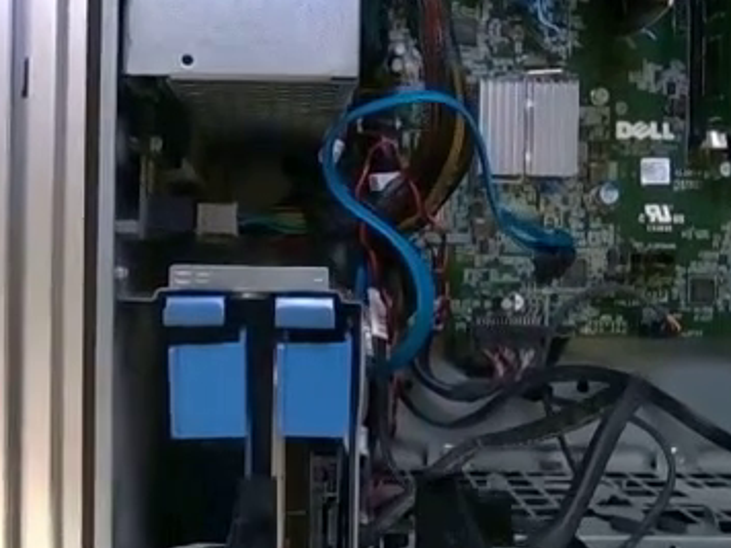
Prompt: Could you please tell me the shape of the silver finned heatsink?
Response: It looks roughly square from above.

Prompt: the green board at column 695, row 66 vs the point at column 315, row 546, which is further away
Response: green board

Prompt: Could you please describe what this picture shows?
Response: It shows the inside of an open Dell computer, with a green circuit board, a metal box, various cables and a dark drive bay with blue tabs.

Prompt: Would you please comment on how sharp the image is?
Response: The image is somewhat soft, with fine details looking slightly blurred.

